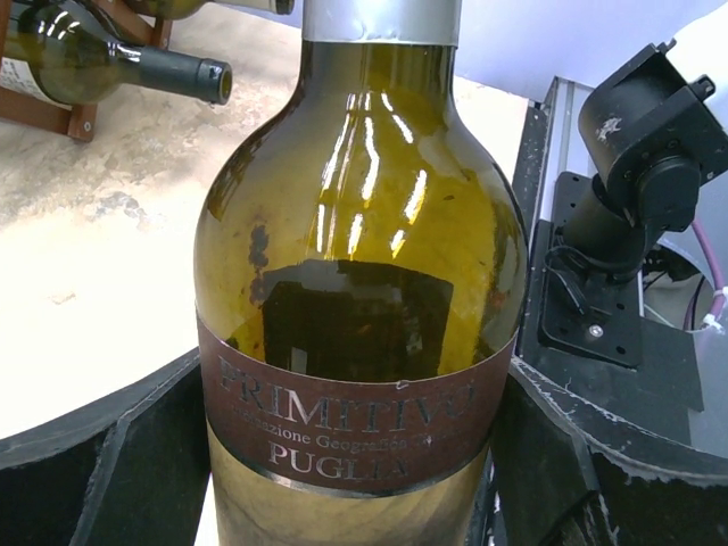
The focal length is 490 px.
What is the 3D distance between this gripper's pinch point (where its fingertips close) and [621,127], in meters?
0.236

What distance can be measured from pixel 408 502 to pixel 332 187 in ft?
0.212

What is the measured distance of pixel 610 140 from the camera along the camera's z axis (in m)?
0.291

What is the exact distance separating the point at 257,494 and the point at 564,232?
341 mm

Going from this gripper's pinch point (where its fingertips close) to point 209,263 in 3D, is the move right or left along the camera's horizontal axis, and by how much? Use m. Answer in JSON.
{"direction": "left", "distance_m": 0.028}

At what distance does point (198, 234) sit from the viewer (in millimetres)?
102

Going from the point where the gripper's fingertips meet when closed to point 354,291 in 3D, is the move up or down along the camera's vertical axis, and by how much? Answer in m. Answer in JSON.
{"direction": "up", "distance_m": 0.022}

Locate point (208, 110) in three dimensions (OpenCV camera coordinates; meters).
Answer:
(-0.143, -0.149, 0.455)

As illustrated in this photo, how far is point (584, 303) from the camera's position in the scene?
346 mm

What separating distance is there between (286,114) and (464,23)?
22.24 inches

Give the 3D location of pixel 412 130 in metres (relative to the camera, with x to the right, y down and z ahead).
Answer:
(0.009, -0.026, 0.089)

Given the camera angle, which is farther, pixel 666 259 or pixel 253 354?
pixel 666 259

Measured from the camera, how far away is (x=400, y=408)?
90 mm

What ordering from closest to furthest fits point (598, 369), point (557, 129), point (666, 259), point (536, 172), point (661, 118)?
1. point (661, 118)
2. point (598, 369)
3. point (666, 259)
4. point (536, 172)
5. point (557, 129)

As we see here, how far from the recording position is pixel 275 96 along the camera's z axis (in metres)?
0.486

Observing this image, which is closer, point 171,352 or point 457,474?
point 457,474

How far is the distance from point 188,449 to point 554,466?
0.262 feet

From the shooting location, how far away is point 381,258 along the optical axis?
0.084 m

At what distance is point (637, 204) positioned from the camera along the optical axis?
0.295 meters

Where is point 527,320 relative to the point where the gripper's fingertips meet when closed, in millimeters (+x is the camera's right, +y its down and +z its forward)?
(118, 8, 194)

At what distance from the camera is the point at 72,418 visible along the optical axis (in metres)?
0.090

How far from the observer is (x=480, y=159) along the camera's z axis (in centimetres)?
9.8

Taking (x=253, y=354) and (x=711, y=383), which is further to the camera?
(x=711, y=383)

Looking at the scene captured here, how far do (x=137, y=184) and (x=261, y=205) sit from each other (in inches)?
13.23

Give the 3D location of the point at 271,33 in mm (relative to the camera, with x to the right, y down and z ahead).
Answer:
(-107, -277, 570)

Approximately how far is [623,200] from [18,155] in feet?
1.444

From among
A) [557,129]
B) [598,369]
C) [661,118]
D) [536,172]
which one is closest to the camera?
[661,118]
